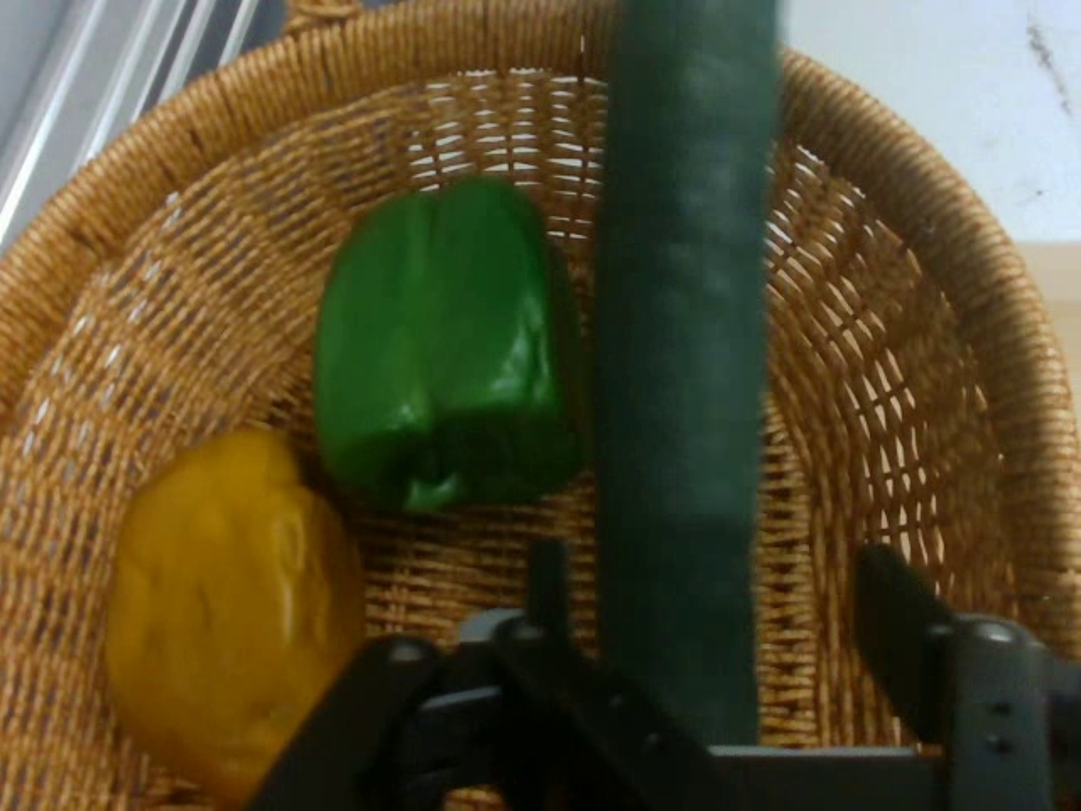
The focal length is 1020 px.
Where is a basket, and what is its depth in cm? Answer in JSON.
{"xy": [879, 338], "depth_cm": 25.6}
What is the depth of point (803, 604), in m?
0.26
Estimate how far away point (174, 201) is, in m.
0.28
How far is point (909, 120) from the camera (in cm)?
34.6
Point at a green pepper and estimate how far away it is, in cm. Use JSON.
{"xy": [450, 348], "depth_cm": 23.6}
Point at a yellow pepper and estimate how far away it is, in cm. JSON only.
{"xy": [227, 598], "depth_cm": 23.4}
